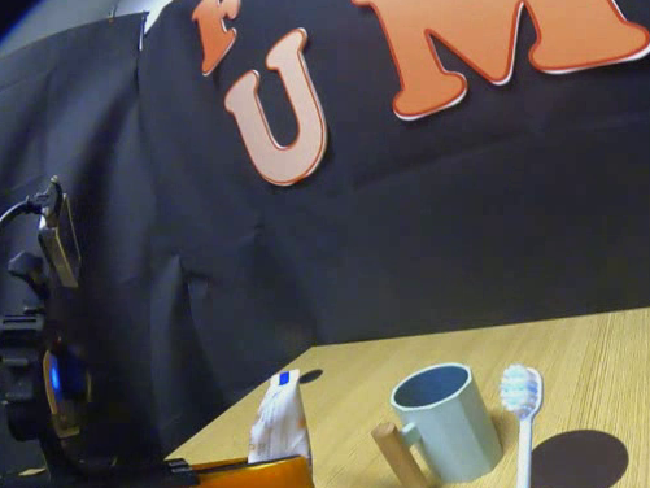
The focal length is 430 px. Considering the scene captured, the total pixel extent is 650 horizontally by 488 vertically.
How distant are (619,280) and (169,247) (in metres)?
1.00

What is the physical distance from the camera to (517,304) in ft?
1.92

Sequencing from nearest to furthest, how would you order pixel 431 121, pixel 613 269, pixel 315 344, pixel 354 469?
pixel 354 469 → pixel 613 269 → pixel 431 121 → pixel 315 344

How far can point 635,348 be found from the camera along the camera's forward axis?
1.125 feet

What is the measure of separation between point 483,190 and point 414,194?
4.52 inches

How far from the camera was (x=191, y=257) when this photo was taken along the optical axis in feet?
3.44

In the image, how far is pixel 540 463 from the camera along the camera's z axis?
0.787 ft

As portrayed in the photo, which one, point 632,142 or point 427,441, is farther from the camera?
point 632,142

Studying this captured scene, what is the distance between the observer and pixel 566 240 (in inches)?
19.60

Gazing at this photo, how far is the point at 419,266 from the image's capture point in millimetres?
681

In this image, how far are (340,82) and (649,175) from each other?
501mm

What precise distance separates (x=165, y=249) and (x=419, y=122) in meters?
0.74

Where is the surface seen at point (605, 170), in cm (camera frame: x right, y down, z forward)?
(33.2, -12.0, 42.5)

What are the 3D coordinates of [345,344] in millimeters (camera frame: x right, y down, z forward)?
(38, 235, 850)

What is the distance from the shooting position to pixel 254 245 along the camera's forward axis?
3.095ft

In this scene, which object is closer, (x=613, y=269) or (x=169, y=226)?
(x=613, y=269)

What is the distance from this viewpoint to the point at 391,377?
57.5 cm
